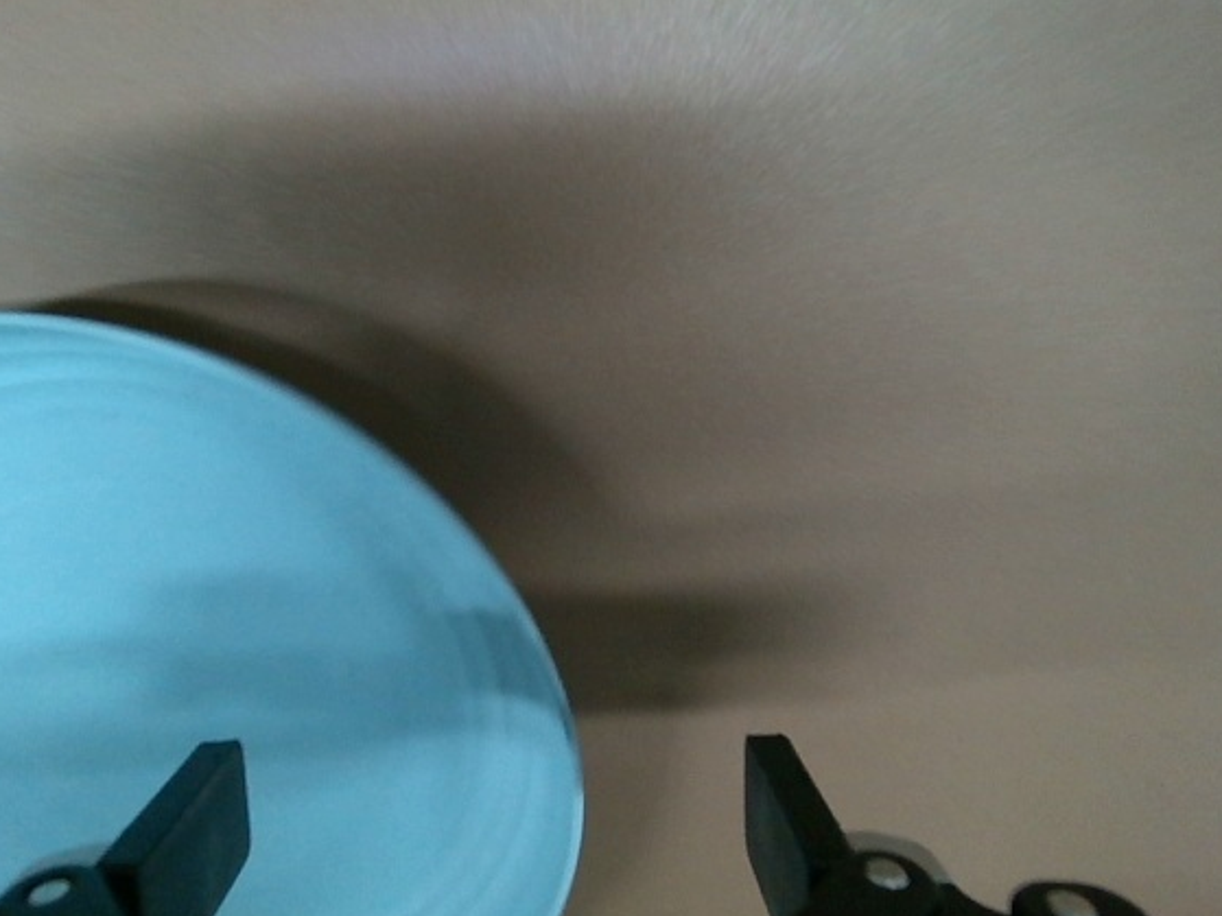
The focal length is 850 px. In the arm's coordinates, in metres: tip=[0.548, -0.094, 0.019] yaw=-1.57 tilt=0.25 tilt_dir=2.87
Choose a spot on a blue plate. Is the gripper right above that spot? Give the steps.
Blue plate: at (127, 556)
Going straight down, the gripper lands at: (511, 670)
Offset right in the image ≈ -0.085 m
Offset up in the image ≈ 0.026 m
Image right, in the arm's axes = (cos(yaw), sin(yaw)) = (cos(-1.57), sin(-1.57)) = (0.001, -1.000)
Image up, in the arm's axes = (-sin(yaw), cos(yaw)) = (1.000, 0.001)
Move = offset right * image right + offset up * image up = -0.085 * (0.001, -1.000) + 0.026 * (1.000, 0.001) = (0.026, 0.085) m
New position = tip + move = (0.548, -0.094) + (0.026, 0.085) = (0.574, -0.009) m
Distance to move = sqrt(0.026^2 + 0.085^2) = 0.089 m
Lined up (within 0.02 m)? 0.089 >= 0.02, so no
